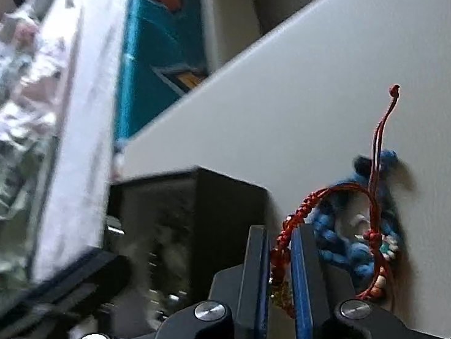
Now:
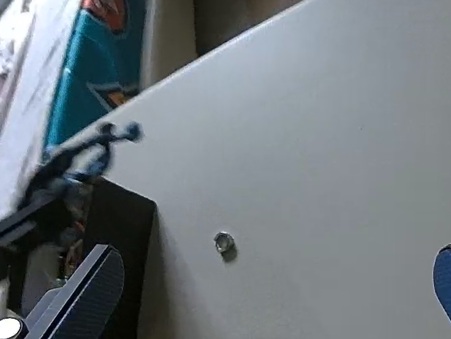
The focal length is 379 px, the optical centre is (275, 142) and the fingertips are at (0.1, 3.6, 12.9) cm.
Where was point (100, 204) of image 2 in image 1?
[204, 197]
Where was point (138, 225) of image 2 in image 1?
[247, 216]
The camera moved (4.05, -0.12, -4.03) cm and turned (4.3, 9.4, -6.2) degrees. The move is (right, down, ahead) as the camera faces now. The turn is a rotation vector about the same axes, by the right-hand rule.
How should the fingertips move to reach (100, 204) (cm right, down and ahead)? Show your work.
Match in image 1: (204, 197)
Lens distortion: too large to triangulate
Depth ~ 22.5 cm
Right of the camera ~ -11.4 cm
Down from the camera ~ 4.1 cm
Offset = (right, down, depth) - fingertips = (-11.4, 4.1, 22.5) - (0.1, 3.6, 12.9) = (-11.5, 0.5, 9.6) cm
Between the fingers? no
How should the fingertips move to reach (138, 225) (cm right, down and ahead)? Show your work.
Match in image 1: (247, 216)
Lens distortion: too large to triangulate
Depth ~ 25.4 cm
Right of the camera ~ -9.8 cm
Down from the camera ~ 5.9 cm
Offset = (right, down, depth) - fingertips = (-9.8, 5.9, 25.4) - (0.1, 3.6, 12.9) = (-9.9, 2.3, 12.5) cm
Between the fingers? no
